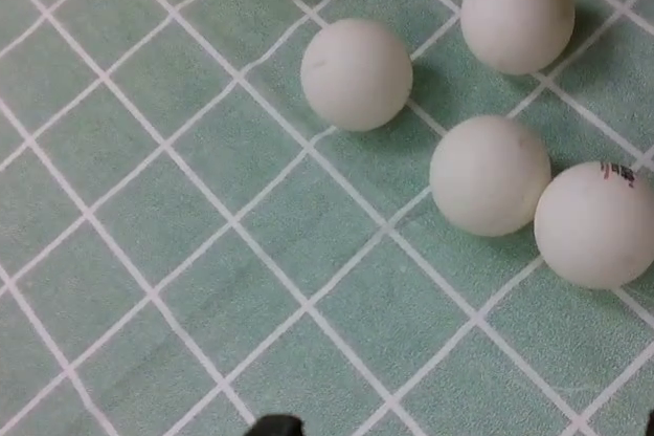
How far should the jaws open to grab the ball located at (x=491, y=159)?
A. 3.7 cm B. 5.4 cm C. 2.5 cm D. 8.0 cm
=> A
